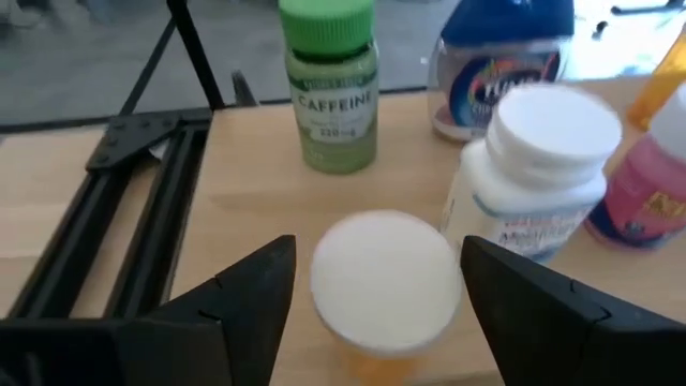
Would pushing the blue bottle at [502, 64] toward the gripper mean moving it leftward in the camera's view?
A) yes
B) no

A

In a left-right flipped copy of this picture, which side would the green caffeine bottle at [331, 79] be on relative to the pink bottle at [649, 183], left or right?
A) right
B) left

A

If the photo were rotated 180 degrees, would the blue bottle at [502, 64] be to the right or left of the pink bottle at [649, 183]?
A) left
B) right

B

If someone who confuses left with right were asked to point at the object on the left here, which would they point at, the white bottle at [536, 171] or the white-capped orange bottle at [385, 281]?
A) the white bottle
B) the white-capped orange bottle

A

